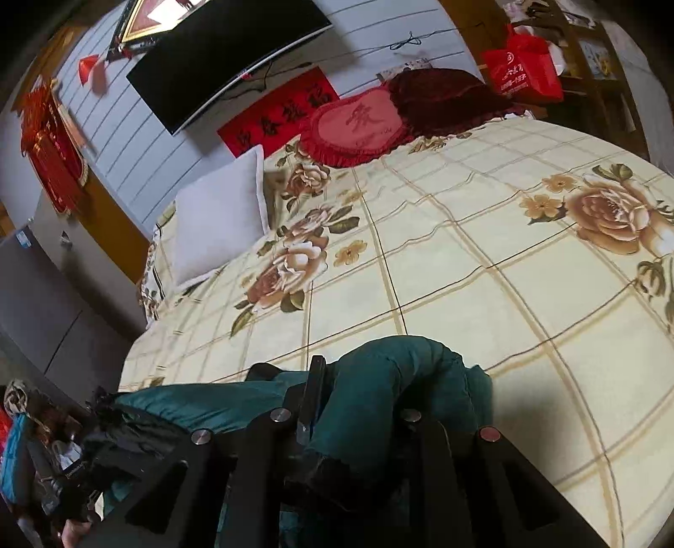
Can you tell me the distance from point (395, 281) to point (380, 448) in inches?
9.03

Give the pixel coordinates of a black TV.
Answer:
[228, 55]

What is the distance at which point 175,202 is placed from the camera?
813mm

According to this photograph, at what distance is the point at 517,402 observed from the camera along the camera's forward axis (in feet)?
0.45

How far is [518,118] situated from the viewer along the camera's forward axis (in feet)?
1.45

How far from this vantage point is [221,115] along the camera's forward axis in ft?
2.61

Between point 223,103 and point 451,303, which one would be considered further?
point 223,103

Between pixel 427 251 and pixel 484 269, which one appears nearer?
pixel 484 269

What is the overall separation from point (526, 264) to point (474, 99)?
2.962ft

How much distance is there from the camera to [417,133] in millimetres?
732

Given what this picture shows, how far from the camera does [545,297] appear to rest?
17.0 cm

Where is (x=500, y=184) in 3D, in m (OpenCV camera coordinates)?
(0.234, -0.169, 0.300)

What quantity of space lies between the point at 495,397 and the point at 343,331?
16.7 cm

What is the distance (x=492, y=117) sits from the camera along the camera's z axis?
0.57 m

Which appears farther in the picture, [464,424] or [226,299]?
[226,299]

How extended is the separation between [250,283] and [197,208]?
0.45 meters

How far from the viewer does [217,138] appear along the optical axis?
33.85 inches

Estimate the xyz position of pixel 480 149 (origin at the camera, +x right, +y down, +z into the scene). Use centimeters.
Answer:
(28.5, -30.6, 40.7)

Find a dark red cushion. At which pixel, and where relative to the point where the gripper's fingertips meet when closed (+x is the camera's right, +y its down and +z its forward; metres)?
(447, 97), offset (0.404, -0.799, 0.568)
